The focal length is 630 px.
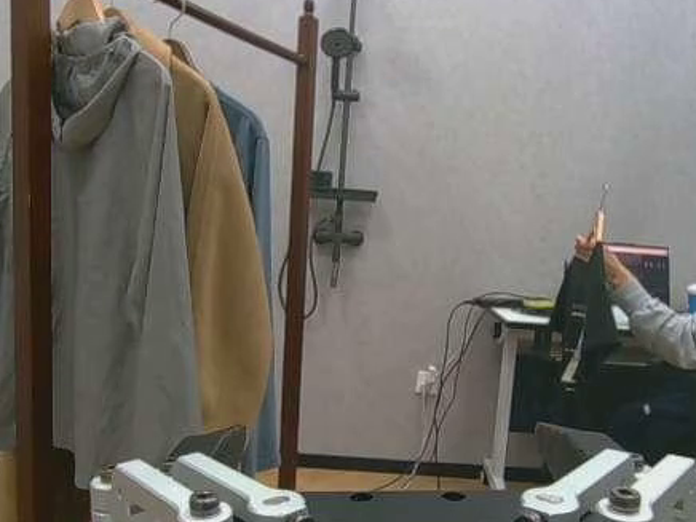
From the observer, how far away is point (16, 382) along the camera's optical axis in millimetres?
918

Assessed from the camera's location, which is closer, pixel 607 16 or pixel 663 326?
pixel 663 326

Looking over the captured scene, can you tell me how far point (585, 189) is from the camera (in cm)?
241.2

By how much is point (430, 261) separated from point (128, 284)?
1702 mm

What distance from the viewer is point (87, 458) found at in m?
0.859

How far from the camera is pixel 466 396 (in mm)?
2466

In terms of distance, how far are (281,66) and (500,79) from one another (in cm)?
82.1

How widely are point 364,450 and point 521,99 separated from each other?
4.918 ft

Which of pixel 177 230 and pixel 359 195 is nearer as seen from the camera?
pixel 177 230

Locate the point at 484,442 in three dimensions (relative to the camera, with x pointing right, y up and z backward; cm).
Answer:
(54.6, -72.9, -247.7)

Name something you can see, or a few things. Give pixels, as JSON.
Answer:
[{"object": "garment", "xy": [585, 308]}]

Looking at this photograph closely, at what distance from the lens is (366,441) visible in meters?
2.510

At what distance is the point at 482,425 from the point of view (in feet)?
8.110

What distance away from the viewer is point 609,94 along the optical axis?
2.383 metres

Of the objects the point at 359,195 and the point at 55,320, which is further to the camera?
the point at 359,195

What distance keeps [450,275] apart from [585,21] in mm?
1067

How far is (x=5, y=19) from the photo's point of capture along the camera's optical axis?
94.77 inches

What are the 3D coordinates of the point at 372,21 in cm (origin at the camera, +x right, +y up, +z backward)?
(9.4, 89.0, -239.3)
